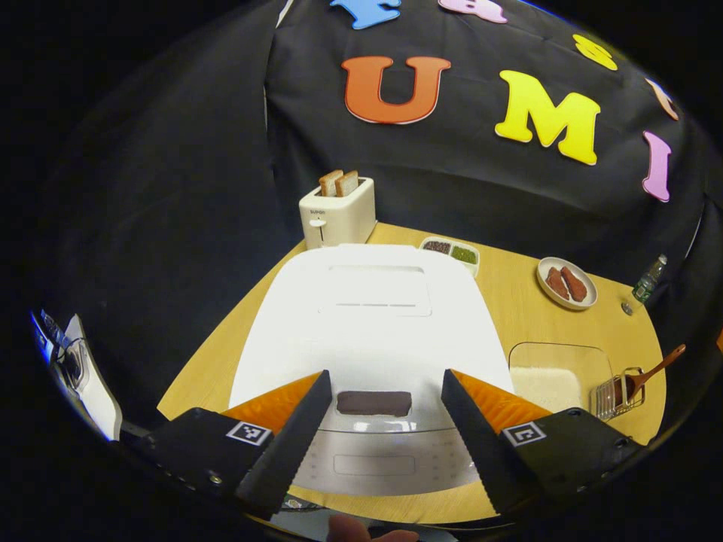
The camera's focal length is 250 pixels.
how far away is the spot at 528,373 from the camera in this shot
(a) 17.7 centimetres
(b) 40.4 centimetres
(c) 26.7 centimetres
(d) 11.7 centimetres
Answer: (c)
What's the camera's distance to the spot at 283,411?
(a) 9.7 centimetres
(b) 6.7 centimetres
Answer: (a)
Which is at a greater distance from the camera, the spot at 303,136 or the spot at 324,430?
(a) the spot at 324,430
(b) the spot at 303,136
Answer: (b)
How far back from the lens is the spot at 459,143?
(a) 52.3 centimetres
(b) 24.1 centimetres
Answer: (a)
From the camera's point of view, which is nearer: the spot at 262,321 or the spot at 221,357?
(a) the spot at 221,357
(b) the spot at 262,321
Answer: (b)
Find the real distance, not the image one, between the spot at 528,373 and the spot at 324,430.
(a) 31.4 centimetres
(b) 65.3 centimetres
(c) 135.9 centimetres
Answer: (a)
